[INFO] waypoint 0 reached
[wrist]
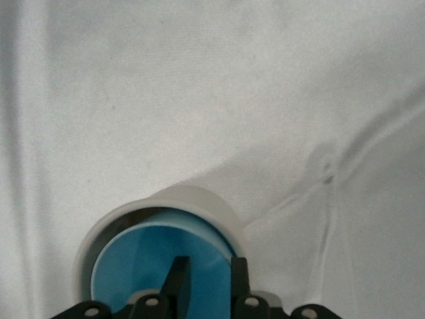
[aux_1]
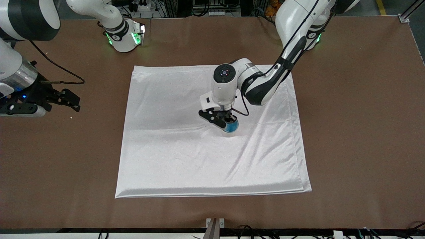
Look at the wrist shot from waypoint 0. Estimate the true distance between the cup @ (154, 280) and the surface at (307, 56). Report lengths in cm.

18.3 cm

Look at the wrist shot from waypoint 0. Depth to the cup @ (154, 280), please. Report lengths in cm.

18.9 cm

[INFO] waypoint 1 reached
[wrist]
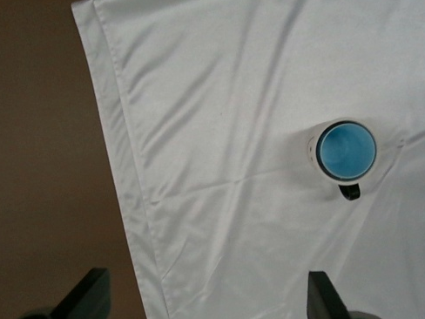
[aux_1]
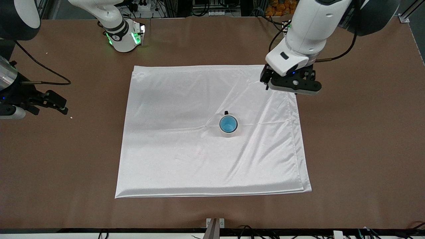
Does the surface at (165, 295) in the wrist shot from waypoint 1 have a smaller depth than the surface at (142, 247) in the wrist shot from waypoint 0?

no

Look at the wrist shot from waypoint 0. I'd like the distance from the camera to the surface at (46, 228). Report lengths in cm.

27.2 cm

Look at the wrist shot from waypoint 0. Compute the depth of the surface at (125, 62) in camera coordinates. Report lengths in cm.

25.9 cm

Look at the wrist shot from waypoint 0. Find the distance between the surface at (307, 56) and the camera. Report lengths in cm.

24.3 cm

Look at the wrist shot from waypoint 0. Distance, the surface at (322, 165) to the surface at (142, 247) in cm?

14.0 cm

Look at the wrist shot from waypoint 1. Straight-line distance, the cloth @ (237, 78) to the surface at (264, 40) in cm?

7.4 cm

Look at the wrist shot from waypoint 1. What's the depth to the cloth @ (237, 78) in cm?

55.1 cm

